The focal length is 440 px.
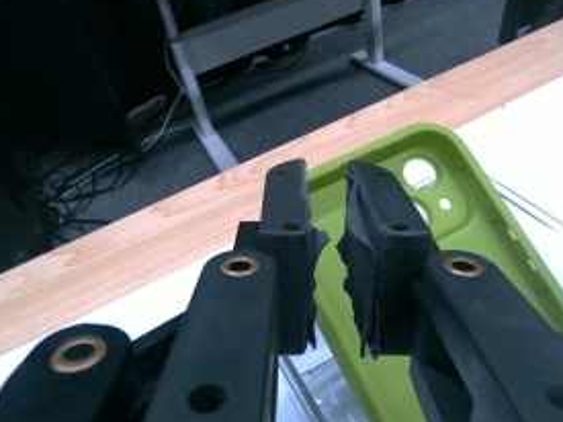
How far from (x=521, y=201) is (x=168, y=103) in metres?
1.703

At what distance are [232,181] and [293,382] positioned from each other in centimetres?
18.8

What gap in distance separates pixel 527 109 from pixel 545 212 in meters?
0.108

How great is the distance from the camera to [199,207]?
326mm

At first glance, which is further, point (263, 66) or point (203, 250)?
point (263, 66)

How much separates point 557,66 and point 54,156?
1.781m

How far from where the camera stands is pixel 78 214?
149.7cm

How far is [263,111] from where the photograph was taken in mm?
1685

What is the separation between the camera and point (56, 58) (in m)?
1.275

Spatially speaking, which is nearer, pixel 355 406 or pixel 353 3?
pixel 355 406

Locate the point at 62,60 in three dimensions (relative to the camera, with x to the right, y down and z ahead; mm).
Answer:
(-620, -426, 1273)

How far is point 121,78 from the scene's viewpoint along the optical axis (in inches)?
64.18

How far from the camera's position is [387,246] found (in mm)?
82

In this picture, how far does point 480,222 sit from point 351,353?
7.0 cm

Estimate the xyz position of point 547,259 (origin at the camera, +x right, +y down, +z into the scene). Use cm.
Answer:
(13.1, 2.4, 21.3)

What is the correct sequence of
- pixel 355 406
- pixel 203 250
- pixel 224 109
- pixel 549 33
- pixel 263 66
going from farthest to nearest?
pixel 263 66, pixel 224 109, pixel 549 33, pixel 203 250, pixel 355 406

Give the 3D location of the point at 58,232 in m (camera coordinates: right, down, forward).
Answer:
(-0.717, 0.070, 1.443)

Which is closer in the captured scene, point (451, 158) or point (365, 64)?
point (451, 158)

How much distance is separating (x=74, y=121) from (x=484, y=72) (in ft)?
4.326

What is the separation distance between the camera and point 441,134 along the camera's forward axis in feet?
0.501

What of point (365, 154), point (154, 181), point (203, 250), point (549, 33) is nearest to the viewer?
point (365, 154)

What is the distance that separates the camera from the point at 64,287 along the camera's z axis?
0.289m

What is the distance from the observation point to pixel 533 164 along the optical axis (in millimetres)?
266
